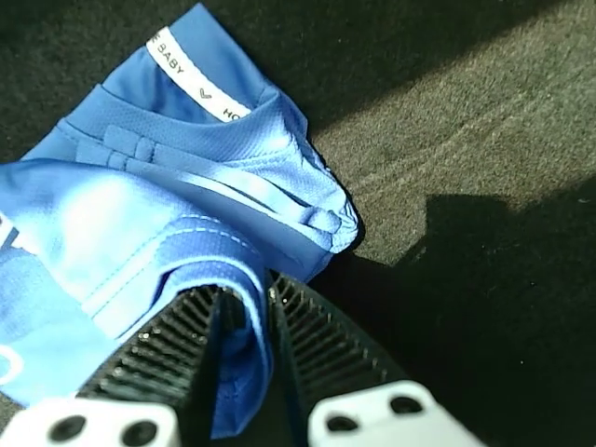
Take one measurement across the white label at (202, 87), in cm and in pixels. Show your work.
Physical size ≈ 4.6 cm
Endpoints: (153, 37), (235, 120)
Size in the image = √((235 − 153)² + (120 − 37)²) = 117 px
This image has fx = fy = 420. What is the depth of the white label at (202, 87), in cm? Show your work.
Distance from the camera = focal length × physical size ÷ size in the image = 420 × 4.6 ÷ 117 = 16.5 cm
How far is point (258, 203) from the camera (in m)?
0.17
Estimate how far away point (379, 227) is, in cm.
18.5
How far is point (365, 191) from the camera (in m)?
0.18
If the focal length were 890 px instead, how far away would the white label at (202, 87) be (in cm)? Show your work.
Distance from the camera = focal length × physical size ÷ size in the image = 890 × 4.6 ÷ 117 = 35.0 cm
